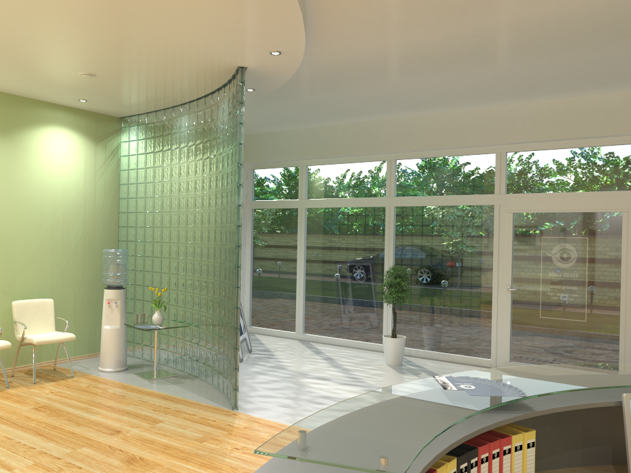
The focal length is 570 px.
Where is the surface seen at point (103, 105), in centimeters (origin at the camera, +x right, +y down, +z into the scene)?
(-273, -169, 738)

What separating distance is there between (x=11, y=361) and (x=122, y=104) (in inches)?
136

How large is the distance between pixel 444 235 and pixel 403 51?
335 centimetres

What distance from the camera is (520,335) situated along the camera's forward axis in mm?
7577

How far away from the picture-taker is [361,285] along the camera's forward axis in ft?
29.4

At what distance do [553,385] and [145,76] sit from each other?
513 centimetres

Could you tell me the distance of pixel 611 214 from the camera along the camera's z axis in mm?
6996

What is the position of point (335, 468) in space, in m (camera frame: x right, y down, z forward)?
(0.05, 0.62, 1.54)

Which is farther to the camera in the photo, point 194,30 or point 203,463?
point 194,30

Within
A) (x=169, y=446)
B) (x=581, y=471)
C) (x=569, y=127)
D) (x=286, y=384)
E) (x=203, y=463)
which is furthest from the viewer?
(x=569, y=127)

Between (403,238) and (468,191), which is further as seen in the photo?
(403,238)

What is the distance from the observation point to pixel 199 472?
4095 mm

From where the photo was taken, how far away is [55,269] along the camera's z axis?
7371 mm

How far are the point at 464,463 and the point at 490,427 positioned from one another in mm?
155

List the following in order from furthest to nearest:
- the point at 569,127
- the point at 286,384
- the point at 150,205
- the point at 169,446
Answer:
the point at 150,205 > the point at 569,127 > the point at 286,384 > the point at 169,446

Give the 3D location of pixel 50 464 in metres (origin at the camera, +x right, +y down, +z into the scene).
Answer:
(-1.94, 1.67, 4.18)

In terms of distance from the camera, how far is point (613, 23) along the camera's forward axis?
472 cm

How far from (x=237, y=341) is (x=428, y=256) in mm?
3704

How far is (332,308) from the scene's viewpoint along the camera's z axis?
924 centimetres

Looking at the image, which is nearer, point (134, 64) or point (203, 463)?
point (203, 463)

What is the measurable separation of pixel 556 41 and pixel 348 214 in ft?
14.7

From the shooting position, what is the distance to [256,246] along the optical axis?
10.2 metres

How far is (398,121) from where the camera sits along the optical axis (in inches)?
334
